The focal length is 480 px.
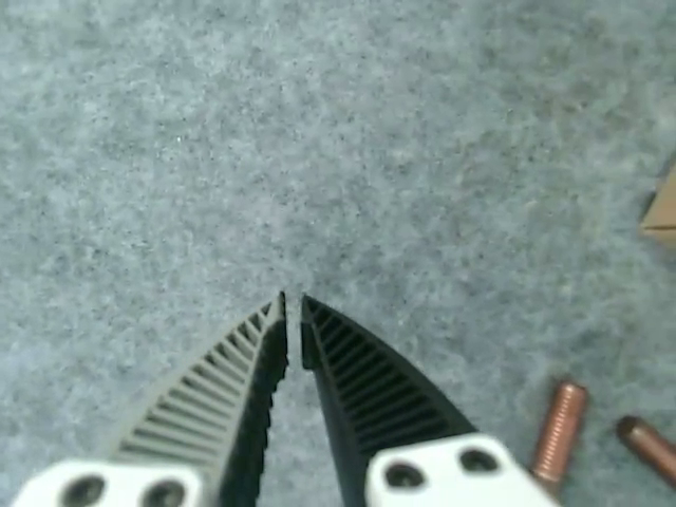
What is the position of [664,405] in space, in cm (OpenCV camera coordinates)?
(9.9, 4.5, 14.4)

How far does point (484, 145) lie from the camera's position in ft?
0.459

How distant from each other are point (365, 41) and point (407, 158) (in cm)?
3.6

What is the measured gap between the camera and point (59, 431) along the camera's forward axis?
14.9cm

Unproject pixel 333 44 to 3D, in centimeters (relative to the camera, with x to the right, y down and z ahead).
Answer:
(-0.2, -6.2, 13.9)

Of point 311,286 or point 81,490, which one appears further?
point 311,286

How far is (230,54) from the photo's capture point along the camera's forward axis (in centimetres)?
13.9

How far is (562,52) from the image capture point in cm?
13.3

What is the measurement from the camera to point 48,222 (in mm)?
144

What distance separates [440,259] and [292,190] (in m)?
0.049

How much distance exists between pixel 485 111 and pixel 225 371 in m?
0.102

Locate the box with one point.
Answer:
(663, 206)

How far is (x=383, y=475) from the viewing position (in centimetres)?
7.1

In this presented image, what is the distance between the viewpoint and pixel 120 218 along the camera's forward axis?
0.468 ft

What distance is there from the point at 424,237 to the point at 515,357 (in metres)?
0.046

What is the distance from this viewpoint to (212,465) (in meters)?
0.075

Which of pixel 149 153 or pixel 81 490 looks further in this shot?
pixel 149 153
